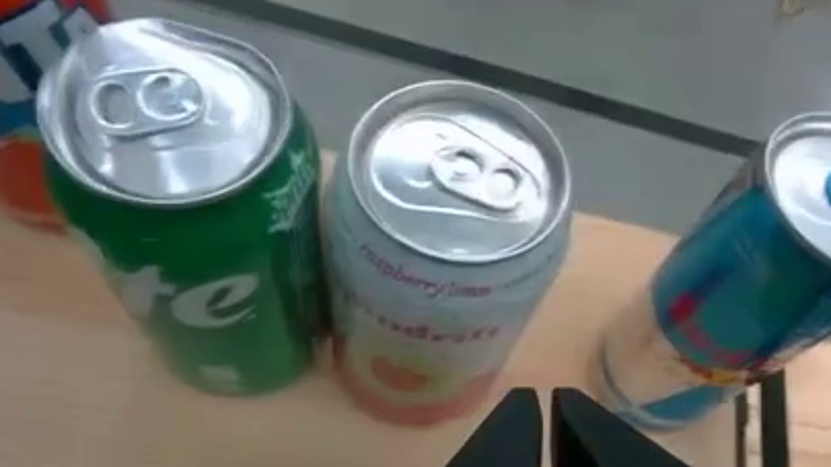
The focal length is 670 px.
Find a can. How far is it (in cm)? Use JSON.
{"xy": [819, 233], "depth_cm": 16.2}
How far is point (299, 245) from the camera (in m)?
0.176
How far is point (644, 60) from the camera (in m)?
1.821
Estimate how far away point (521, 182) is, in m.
0.166
